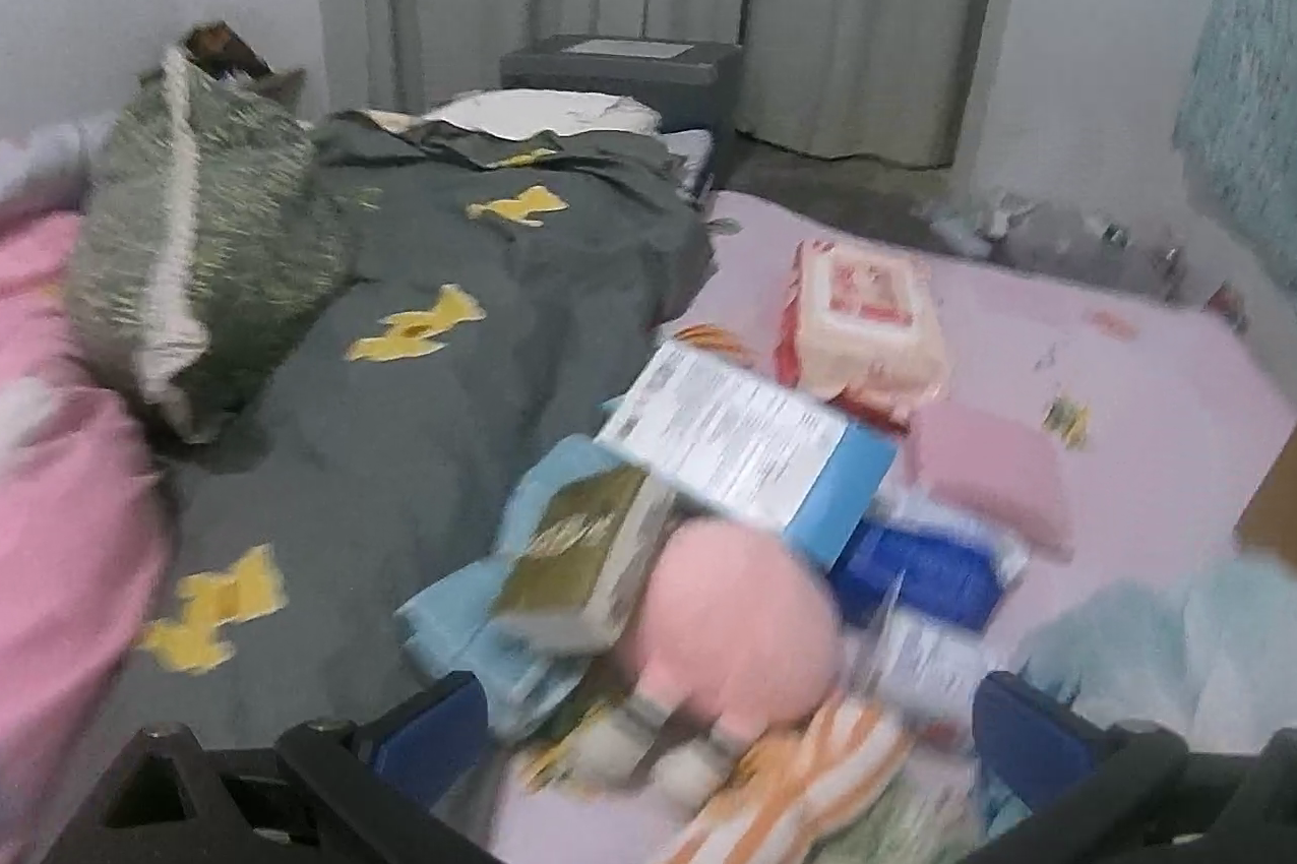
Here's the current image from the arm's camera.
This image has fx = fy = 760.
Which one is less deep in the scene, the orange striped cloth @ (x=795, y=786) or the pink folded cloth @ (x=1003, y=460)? The orange striped cloth.
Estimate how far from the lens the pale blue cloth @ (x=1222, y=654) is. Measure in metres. Around 0.241 m.
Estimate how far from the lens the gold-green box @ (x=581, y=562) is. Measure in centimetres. Around 26.8 cm.
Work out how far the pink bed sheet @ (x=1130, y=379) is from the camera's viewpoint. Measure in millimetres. Around 579 mm.
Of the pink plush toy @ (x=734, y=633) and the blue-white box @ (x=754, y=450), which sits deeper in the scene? The blue-white box.
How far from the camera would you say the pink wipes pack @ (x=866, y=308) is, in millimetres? Around 502 mm.
